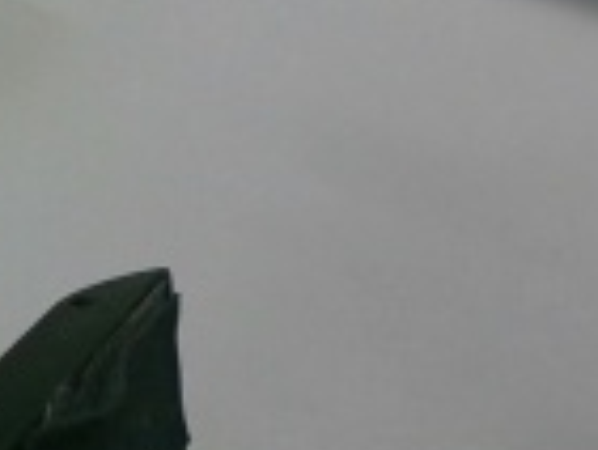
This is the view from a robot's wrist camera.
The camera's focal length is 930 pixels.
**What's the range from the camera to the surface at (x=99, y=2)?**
That's 10.2 in.

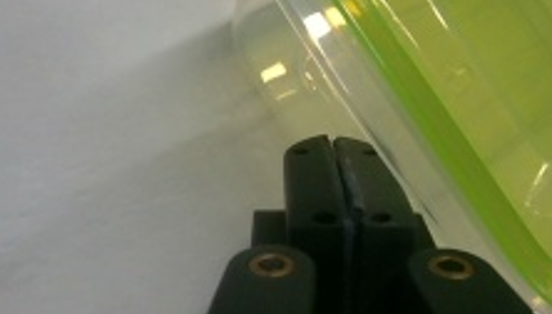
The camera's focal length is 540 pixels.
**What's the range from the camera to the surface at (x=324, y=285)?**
That's 3.2 in.

